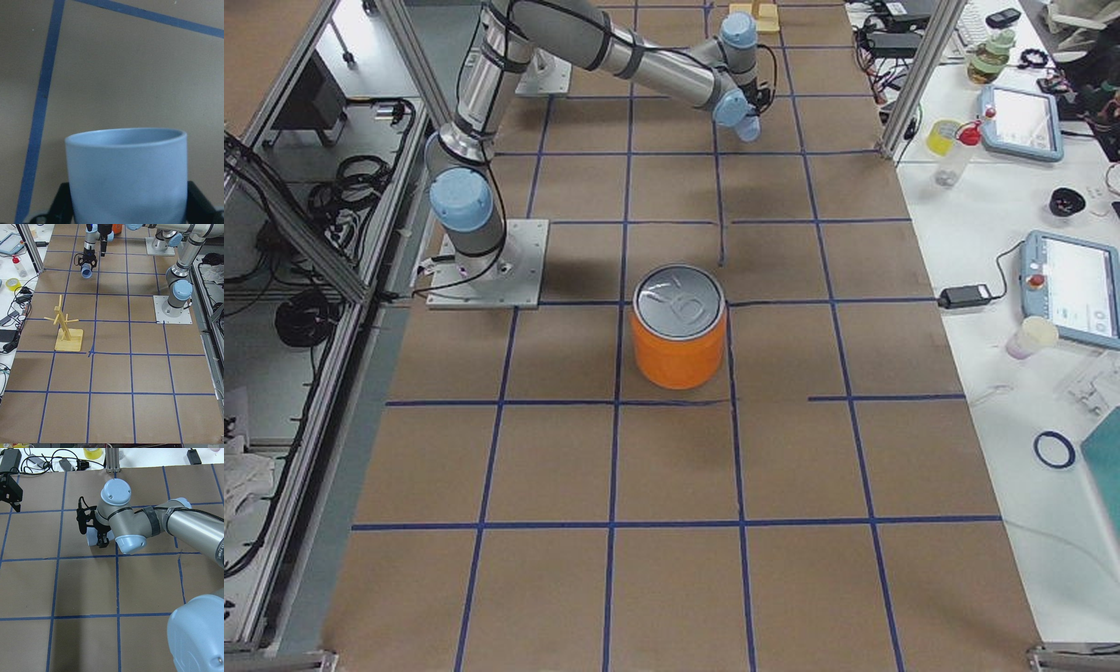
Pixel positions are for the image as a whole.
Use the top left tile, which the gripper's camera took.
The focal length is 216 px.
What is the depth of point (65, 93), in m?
0.186
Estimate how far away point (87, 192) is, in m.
0.125
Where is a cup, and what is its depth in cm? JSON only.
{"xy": [128, 172], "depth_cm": 11.9}
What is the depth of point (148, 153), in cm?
12.3
